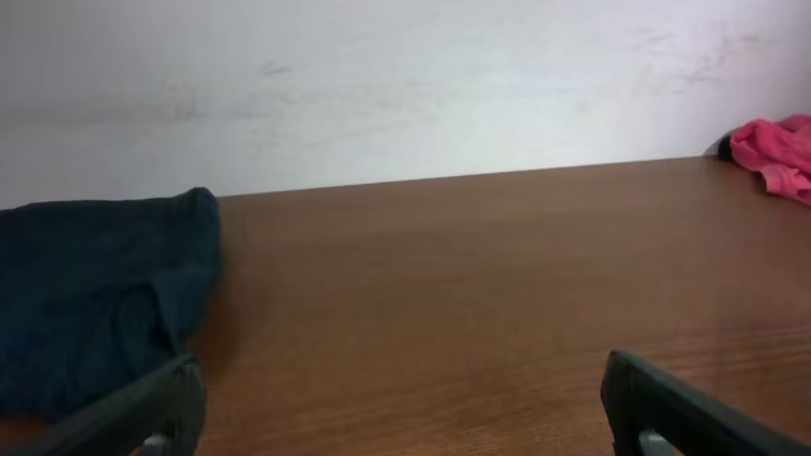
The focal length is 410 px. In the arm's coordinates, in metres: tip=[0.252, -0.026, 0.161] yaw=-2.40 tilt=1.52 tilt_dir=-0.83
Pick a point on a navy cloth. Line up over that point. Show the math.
Navy cloth: at (110, 264)
Spot straight below the gripper: below the image
Offset right in the image ≈ -0.267 m
Offset up in the image ≈ 0.236 m
Image right, in the arm's axes = (cos(yaw), sin(yaw)) = (cos(-2.40), sin(-2.40)) = (-0.737, -0.675)
Image up, in the arm's axes = (-sin(yaw), cos(yaw)) = (0.675, -0.737)
Move = offset right · image right + offset up · image up = -0.267 · (-0.737, -0.675) + 0.236 · (0.675, -0.737) = (0.356, 0.006) m
Goal = tip + move = (0.252, -0.026) + (0.356, 0.006) = (0.608, -0.020) m
Distance to move = √(0.356² + 0.006²) = 0.356 m
Lined up already (within 0.02 m)? 0.356 ≥ 0.02, so no
